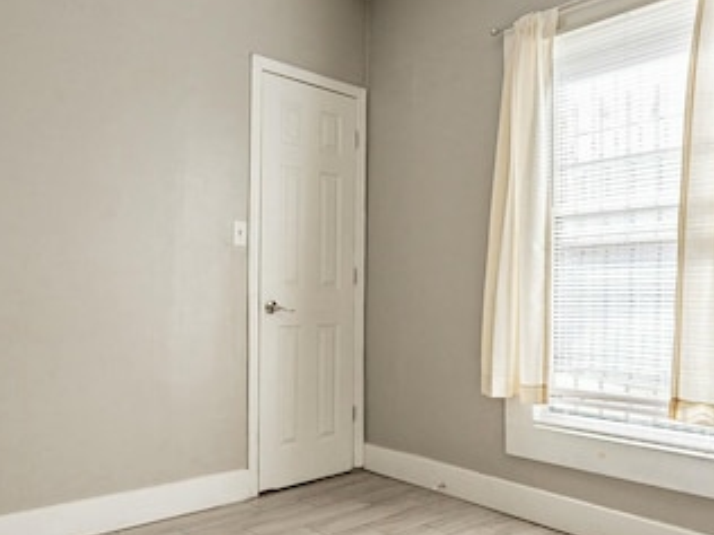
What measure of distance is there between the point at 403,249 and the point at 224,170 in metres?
1.14

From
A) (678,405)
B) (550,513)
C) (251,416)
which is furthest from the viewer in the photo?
(251,416)

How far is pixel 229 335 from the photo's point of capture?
335cm

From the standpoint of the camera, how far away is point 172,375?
123 inches

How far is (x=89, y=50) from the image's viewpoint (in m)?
2.91

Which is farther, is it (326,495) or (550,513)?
(326,495)

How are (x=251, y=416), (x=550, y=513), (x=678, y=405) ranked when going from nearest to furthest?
(x=678, y=405) → (x=550, y=513) → (x=251, y=416)

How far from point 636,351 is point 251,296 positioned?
6.45 feet

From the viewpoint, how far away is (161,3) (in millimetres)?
3160

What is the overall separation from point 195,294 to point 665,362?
2.24 meters

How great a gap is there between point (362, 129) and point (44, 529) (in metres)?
2.80

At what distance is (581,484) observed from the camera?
2.80 meters

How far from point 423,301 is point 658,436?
1.48m

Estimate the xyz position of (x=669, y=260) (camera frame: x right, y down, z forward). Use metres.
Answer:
(1.29, -0.02, 2.53)

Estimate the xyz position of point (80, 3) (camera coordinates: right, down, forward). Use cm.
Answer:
(-124, -118, 290)

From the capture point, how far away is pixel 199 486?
3.17m

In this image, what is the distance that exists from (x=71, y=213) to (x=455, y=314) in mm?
2000

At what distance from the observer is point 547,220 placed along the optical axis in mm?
2946

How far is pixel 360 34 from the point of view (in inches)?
160

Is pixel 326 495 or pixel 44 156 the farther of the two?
pixel 326 495

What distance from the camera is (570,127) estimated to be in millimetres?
2922

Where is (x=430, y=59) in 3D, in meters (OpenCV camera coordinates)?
(0.43, -1.20, 3.66)

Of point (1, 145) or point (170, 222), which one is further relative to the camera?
point (170, 222)
